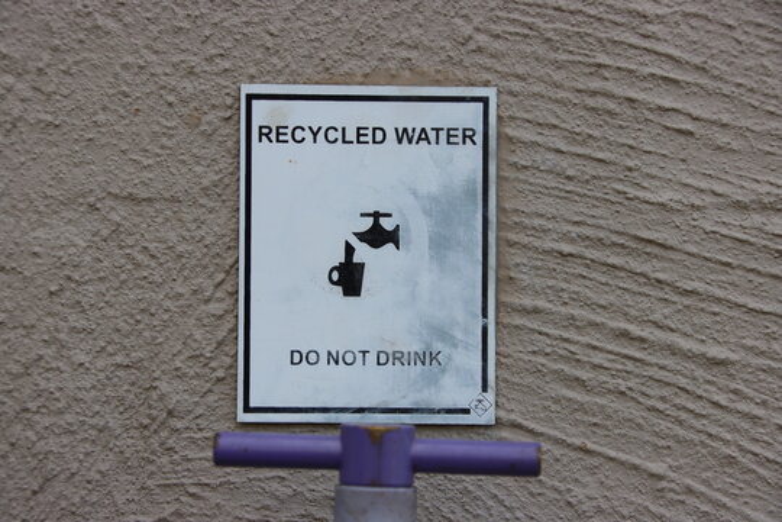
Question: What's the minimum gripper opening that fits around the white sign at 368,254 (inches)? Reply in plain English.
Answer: The real-world width of the white sign at 368,254 is close to 2.7 in.

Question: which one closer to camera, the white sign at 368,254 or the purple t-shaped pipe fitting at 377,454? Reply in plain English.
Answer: The white sign at 368,254 and the purple t-shaped pipe fitting at 377,454 differ in depth, and the closer of them is the purple t-shaped pipe fitting.

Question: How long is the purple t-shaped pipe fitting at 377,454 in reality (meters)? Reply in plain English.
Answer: Tip to tip, the purple t-shaped pipe fitting at 377,454 measures about 0.075 m.

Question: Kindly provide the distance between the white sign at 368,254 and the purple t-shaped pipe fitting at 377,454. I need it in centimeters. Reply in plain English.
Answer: A string stretched from the white sign at 368,254 to the purple t-shaped pipe fitting at 377,454 would measure 7.8 cm.

